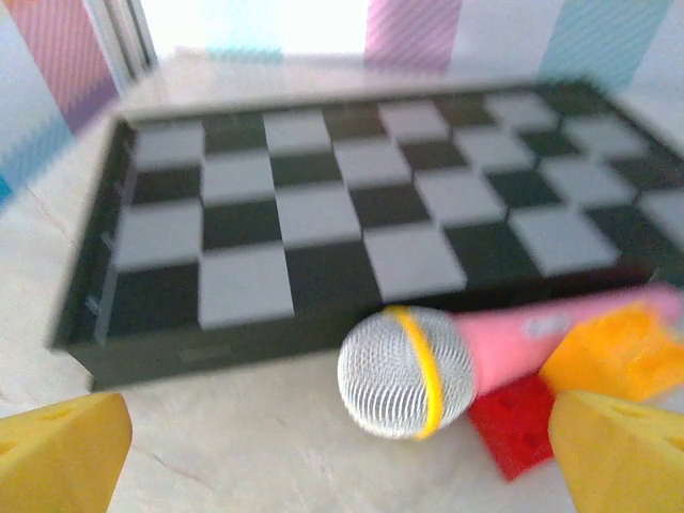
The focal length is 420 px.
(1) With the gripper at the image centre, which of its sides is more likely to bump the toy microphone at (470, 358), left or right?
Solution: Right
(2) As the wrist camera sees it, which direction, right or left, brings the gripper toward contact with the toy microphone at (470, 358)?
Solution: Right
